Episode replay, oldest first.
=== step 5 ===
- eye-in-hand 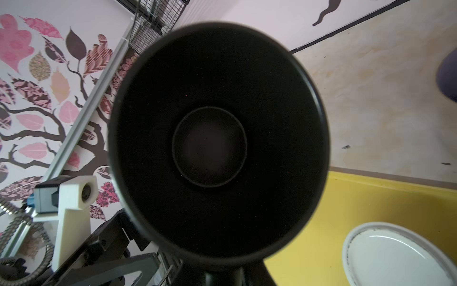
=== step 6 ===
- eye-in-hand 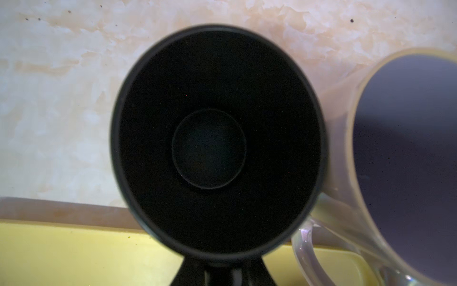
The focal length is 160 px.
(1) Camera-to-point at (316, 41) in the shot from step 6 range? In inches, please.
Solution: 7.8 inches
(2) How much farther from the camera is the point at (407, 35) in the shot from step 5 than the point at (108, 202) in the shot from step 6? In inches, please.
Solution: 5.4 inches
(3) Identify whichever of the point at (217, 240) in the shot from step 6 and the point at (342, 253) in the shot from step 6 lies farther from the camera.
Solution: the point at (342, 253) in the shot from step 6
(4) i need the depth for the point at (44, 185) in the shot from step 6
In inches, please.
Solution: 5.8 inches
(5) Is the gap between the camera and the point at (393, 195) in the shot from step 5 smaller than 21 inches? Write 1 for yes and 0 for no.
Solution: 1
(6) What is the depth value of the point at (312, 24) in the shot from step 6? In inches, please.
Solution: 7.9 inches
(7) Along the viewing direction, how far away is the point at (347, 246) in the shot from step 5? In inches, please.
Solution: 7.0 inches
